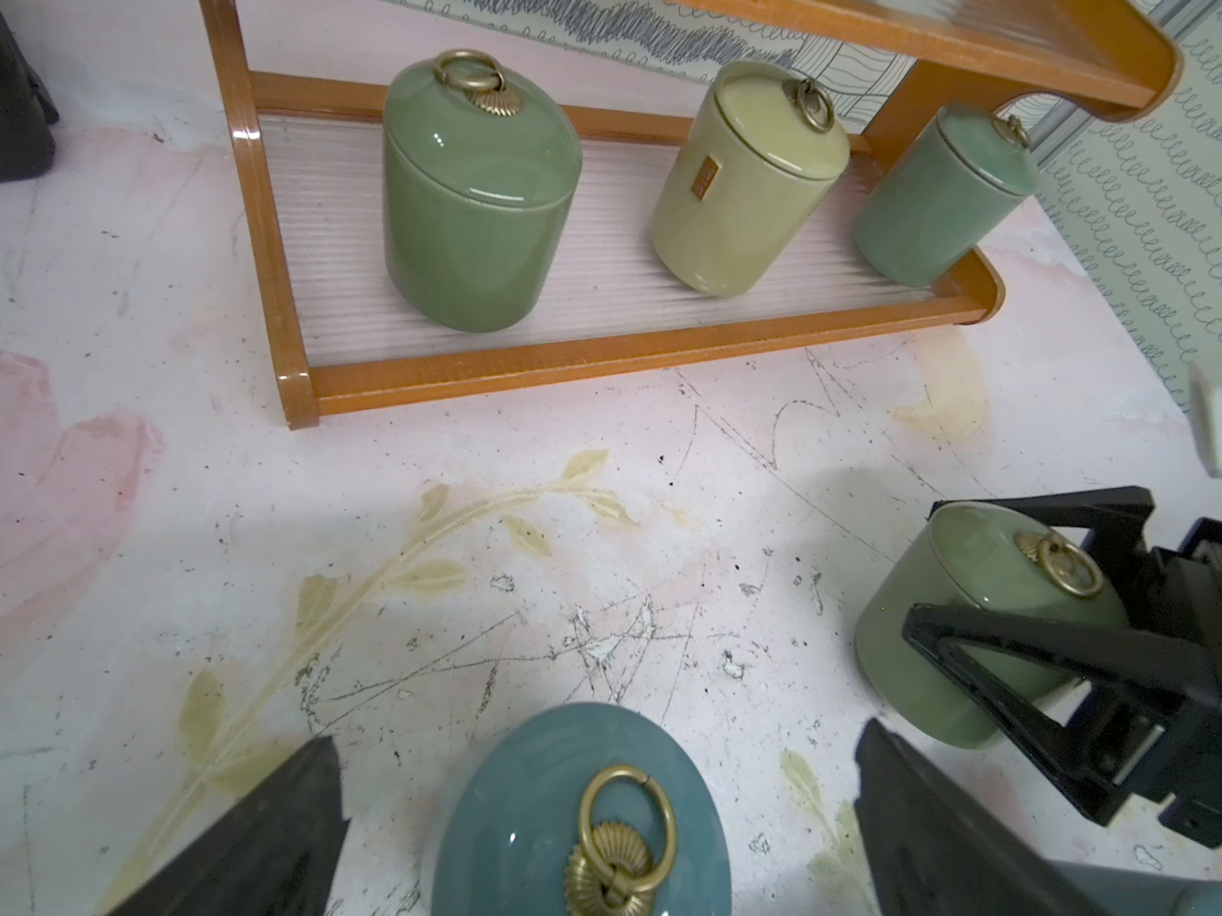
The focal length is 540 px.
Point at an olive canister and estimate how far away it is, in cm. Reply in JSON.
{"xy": [483, 150], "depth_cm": 18.9}
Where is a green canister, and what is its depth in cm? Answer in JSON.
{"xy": [966, 173], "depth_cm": 33.5}
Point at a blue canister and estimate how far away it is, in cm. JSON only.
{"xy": [584, 781], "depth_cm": 12.7}
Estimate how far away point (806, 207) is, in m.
0.279
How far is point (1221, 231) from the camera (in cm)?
54.0
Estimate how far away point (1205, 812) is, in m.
0.169
